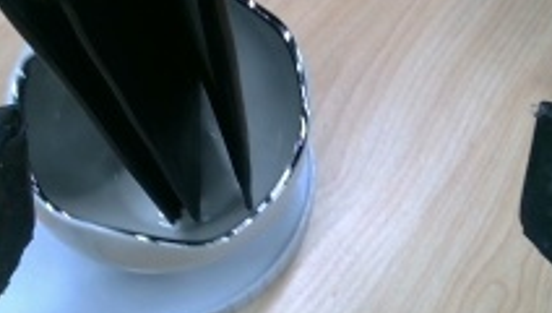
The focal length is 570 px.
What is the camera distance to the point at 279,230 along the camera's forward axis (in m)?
0.29

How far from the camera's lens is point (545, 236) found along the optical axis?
0.10m

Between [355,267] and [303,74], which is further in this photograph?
[355,267]

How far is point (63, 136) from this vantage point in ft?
0.87

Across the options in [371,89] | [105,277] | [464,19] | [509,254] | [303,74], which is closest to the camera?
[303,74]

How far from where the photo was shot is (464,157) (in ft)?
1.06

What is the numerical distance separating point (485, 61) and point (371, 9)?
0.257 ft

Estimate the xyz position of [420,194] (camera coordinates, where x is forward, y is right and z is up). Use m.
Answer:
(0.312, 0.075, -0.019)

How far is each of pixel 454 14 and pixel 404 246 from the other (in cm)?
16.5

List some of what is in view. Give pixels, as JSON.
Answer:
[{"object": "black wallet", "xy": [121, 6]}, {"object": "white bowl", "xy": [277, 215]}]

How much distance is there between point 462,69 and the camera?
35.3 centimetres

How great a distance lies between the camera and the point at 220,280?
27.4cm

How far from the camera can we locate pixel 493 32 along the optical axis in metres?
0.37

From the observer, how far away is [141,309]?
0.876 ft

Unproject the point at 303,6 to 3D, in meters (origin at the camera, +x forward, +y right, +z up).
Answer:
(0.378, 0.018, 0.101)

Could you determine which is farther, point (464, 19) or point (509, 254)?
point (464, 19)

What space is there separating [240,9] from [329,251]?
0.13 meters
